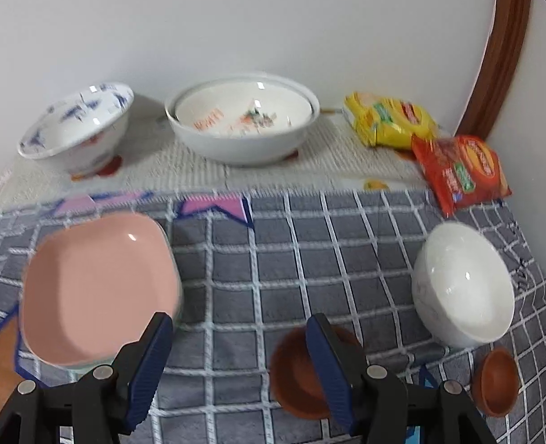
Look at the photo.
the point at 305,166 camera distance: 353mm
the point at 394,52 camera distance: 399mm
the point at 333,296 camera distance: 240mm
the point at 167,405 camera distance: 161mm
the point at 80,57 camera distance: 297mm
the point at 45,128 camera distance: 300mm
